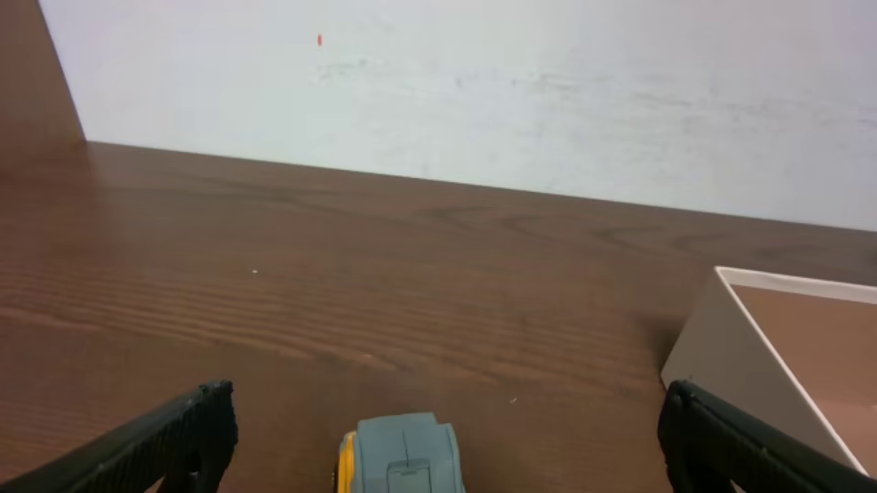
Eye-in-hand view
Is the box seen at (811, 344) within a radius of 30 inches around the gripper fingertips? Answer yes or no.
Yes.
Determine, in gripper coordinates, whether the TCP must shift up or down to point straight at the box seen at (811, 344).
Down.
